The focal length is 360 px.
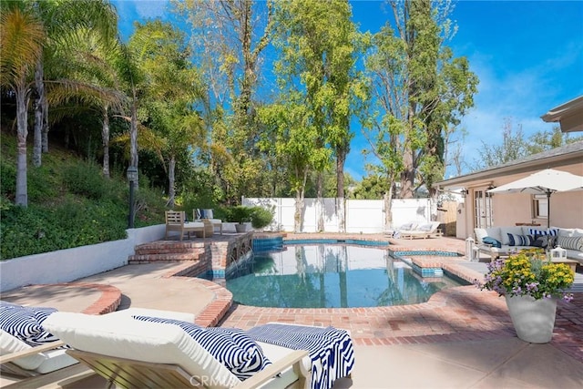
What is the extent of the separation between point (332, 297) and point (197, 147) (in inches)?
514

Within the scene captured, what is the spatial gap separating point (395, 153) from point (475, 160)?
15.3 m

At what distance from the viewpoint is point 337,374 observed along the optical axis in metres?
2.81

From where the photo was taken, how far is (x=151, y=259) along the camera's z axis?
9.22m

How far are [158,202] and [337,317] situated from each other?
10668mm

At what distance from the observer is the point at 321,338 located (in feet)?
9.53

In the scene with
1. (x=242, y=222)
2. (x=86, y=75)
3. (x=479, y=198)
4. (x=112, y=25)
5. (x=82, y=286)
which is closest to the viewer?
(x=82, y=286)

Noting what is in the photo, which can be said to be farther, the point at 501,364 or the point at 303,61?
the point at 303,61

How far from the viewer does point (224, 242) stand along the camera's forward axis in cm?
1012

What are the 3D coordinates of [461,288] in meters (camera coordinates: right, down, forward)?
(2.98, 1.65, 6.29)

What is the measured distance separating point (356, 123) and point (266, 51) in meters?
7.52

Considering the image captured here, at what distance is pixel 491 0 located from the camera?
1406cm

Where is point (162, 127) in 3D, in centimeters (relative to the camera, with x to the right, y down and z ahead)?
(-568, -297, 1580)

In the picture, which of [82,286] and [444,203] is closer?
[82,286]

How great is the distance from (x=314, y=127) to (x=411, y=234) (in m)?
7.23

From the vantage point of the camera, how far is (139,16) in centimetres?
1852

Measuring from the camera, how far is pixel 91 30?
9.21 m

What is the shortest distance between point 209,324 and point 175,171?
15506mm

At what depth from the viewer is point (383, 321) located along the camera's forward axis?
486cm

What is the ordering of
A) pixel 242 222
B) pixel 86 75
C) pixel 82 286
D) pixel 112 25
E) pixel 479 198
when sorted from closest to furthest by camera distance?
pixel 82 286 < pixel 112 25 < pixel 86 75 < pixel 479 198 < pixel 242 222

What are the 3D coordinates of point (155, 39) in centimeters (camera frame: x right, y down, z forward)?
(-550, -626, 1448)

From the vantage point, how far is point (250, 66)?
854 inches

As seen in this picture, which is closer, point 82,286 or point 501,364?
point 501,364
